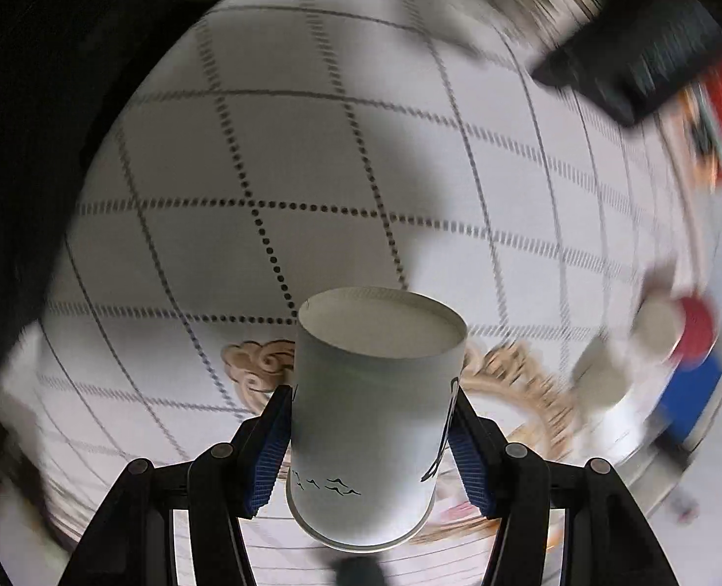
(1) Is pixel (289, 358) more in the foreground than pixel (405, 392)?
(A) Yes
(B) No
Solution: B
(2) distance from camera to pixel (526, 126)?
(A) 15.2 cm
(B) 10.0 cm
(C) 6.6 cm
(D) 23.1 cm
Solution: A
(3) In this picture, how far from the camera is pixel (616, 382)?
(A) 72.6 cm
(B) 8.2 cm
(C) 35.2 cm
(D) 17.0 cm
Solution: D
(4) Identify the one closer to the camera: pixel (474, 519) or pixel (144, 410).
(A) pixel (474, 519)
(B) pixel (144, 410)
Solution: B
